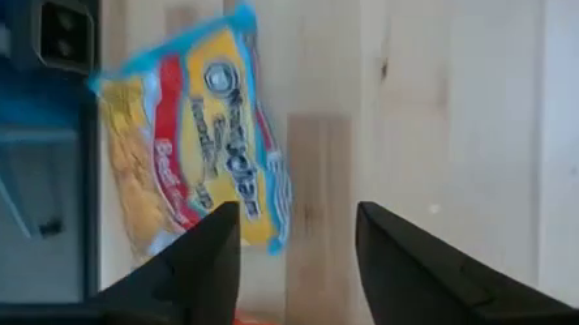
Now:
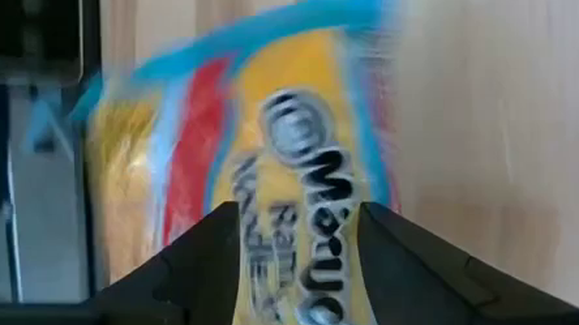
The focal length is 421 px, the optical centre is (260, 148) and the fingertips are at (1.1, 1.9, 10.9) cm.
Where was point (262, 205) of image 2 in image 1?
[209, 120]
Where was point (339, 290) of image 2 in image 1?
[244, 150]
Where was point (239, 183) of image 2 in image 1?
[195, 111]
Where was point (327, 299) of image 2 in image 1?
[239, 155]
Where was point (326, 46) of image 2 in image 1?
[230, 36]
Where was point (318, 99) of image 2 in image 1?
[229, 64]
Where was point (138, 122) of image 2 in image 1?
[132, 96]
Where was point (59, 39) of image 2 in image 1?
[79, 48]
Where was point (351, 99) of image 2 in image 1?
[244, 62]
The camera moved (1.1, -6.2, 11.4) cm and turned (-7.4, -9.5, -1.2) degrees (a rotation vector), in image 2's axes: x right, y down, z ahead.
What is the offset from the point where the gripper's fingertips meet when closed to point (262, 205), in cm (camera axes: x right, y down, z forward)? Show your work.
In image 1: (209, 120)
Lens distortion: small
Corrected for the turn = (209, 120) rotated by (7.4, 9.5, 1.2) degrees = (280, 64)
Parallax in y = 64 - 205 = -141 px
Pixels from centre = 64 - 148 = -84 px
Depth = (focal length * move down - pixels from centre * move ahead) / parallax = (421 * (-6.2) - (-84) * 11.4) / (-141) = (-2610.2 - (-957.6)) / (-141) = -1652.6 / (-141) = 11.7 cm
Right of the camera = (x - centre x) * depth / focal length = (262 - 260) * 11.7 / 421 = 0.1 cm
Down from the camera = (y - centre y) * depth / focal length = (205 - 148) * 11.7 / 421 = 1.6 cm
Offset = (right, down, depth) - fingertips = (0.1, 1.6, 11.7) - (1.1, 1.9, 10.9) = (-1.0, -0.3, 0.8) cm
Between the fingers? maybe
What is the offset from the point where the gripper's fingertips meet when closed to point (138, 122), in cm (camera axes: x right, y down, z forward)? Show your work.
In image 1: (132, 96)
Lens distortion: small
Corrected for the turn = (132, 96) rotated by (7.4, 9.5, 1.2) degrees = (205, 40)
Parallax in y = 40 - 122 = -82 px
Pixels from centre = 40 - 148 = -108 px
Depth = (focal length * move down - pixels from centre * move ahead) / parallax = (421 * (-6.2) - (-108) * 11.4) / (-82) = (-2610.2 - (-1231.2)) / (-82) = -1379 / (-82) = 16.8 cm
Right of the camera = (x - centre x) * depth / focal length = (138 - 260) * 16.8 / 421 = -4.9 cm
Down from the camera = (y - centre y) * depth / focal length = (122 - 148) * 16.8 / 421 = -1.0 cm
Offset = (right, down, depth) - fingertips = (-4.9, -1.0, 16.8) - (1.1, 1.9, 10.9) = (-6.0, -2.9, 5.9) cm
Between the fingers? no
